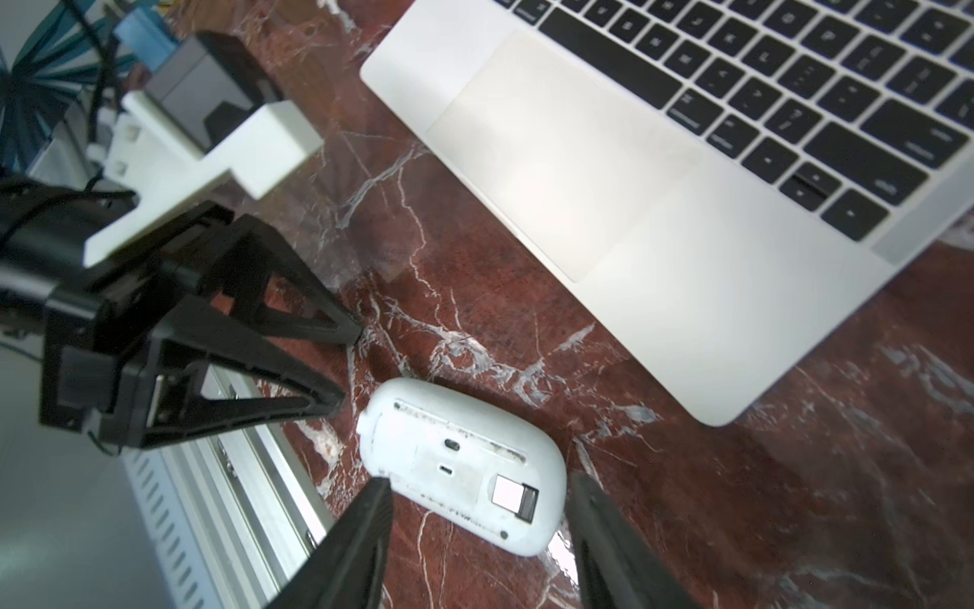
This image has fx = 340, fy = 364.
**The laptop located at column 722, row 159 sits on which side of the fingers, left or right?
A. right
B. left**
A

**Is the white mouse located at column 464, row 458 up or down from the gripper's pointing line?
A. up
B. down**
B

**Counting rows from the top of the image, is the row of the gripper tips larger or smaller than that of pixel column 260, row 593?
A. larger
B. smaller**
B

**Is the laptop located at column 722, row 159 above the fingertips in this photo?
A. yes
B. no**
A

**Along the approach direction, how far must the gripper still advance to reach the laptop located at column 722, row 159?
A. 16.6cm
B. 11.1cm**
B

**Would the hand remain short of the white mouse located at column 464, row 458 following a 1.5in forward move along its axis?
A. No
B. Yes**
B

